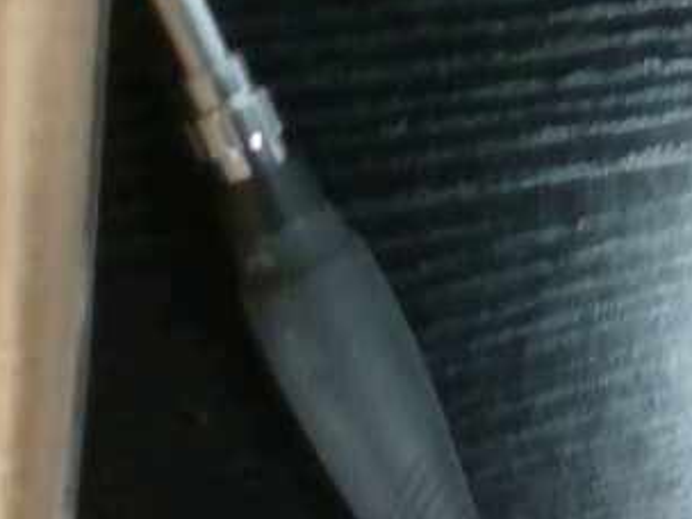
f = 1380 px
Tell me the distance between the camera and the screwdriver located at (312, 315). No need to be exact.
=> Its depth is about 21 cm.
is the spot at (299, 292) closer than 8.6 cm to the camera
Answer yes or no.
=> no
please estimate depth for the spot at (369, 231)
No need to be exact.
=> Its depth is about 22 cm.
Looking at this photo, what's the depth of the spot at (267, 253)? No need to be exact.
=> 21 cm from the camera.
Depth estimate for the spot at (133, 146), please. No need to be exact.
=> The spot at (133, 146) sits about 21 cm away.
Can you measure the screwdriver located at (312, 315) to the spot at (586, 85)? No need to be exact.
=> Somewhere around 6 cm.
